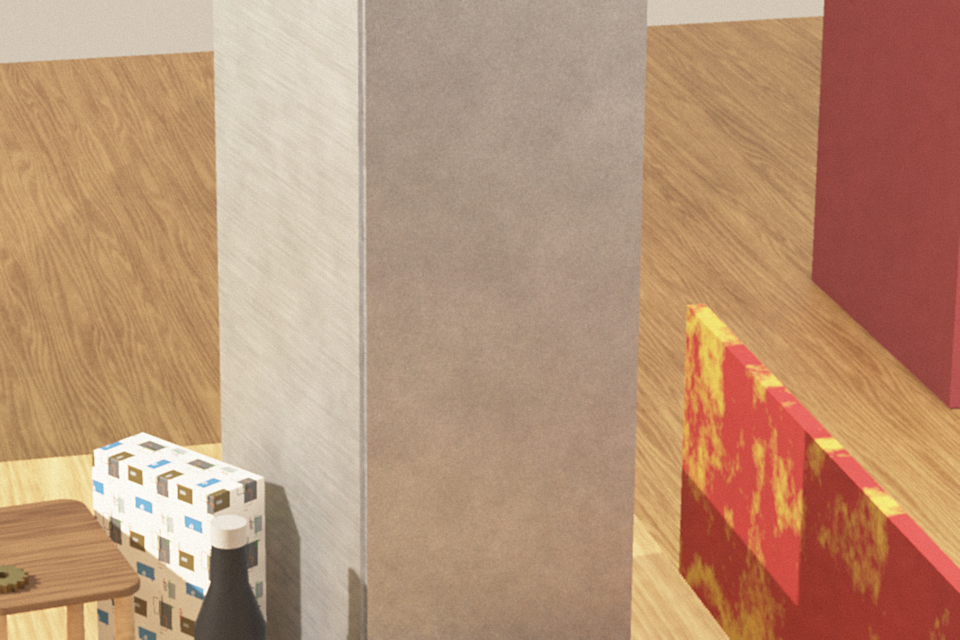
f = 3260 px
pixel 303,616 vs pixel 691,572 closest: Pixel 303,616.
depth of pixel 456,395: 2.65 m.
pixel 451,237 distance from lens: 2.60 m.
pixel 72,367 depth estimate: 5.43 m.
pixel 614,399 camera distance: 2.71 m.
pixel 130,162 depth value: 6.54 m.
